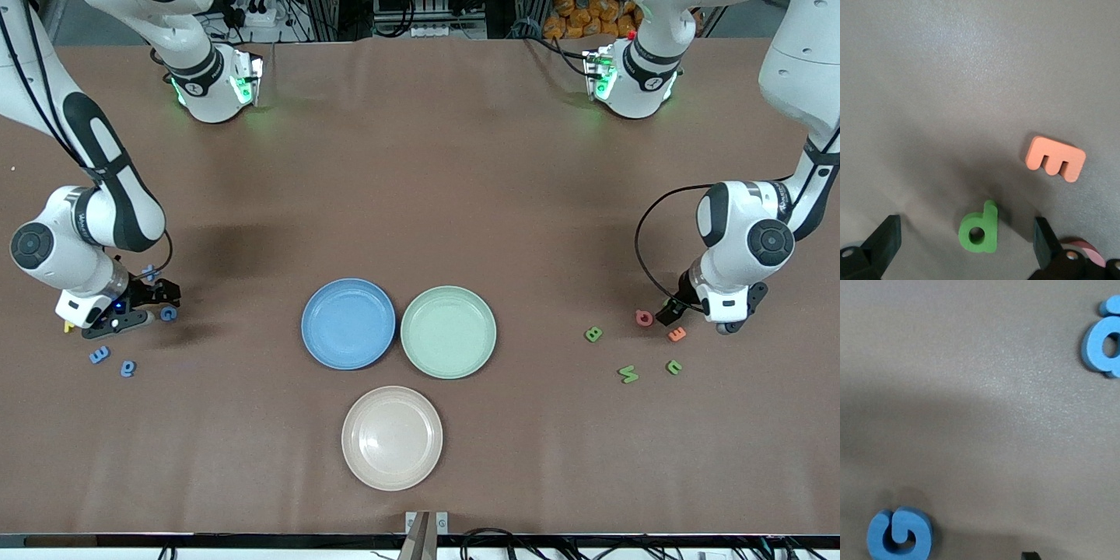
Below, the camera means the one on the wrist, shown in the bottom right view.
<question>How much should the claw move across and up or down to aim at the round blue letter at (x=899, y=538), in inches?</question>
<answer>Left 0.5 inches, then up 0.5 inches</answer>
